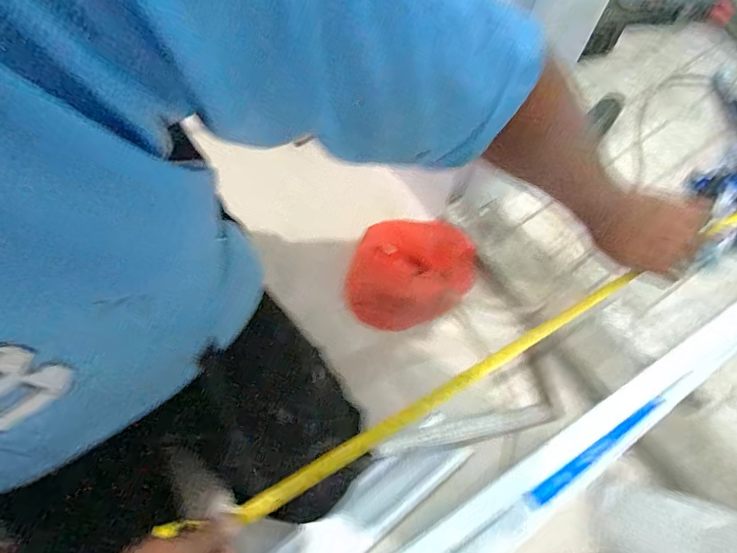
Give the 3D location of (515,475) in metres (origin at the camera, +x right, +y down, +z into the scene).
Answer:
(0.210, 0.284, 0.623)

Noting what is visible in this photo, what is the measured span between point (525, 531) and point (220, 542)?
0.396m

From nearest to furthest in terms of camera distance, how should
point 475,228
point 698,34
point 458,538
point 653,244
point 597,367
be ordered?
1. point 653,244
2. point 458,538
3. point 597,367
4. point 475,228
5. point 698,34

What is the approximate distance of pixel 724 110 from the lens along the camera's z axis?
914mm

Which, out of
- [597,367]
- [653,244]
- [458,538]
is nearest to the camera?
[653,244]

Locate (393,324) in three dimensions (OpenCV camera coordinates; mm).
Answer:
(44, 81, 742)

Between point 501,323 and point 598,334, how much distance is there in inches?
5.94

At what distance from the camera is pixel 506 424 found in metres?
0.674

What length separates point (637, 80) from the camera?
1.015 m

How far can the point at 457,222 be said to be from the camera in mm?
774

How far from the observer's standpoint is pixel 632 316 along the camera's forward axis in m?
0.730

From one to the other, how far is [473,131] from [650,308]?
629 millimetres

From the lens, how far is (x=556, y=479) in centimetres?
61.4

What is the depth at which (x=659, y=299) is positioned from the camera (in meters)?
0.752

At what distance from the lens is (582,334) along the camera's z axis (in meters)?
0.691

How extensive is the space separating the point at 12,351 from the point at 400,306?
0.564m

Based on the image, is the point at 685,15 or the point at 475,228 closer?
the point at 475,228

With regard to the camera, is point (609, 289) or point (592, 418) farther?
point (592, 418)

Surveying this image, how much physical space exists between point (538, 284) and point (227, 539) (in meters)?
0.567

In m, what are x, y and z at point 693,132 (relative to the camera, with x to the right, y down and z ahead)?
(0.675, -0.300, 0.908)

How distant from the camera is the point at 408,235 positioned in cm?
74.0

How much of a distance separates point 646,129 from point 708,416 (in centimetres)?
54.8

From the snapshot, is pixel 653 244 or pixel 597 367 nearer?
pixel 653 244
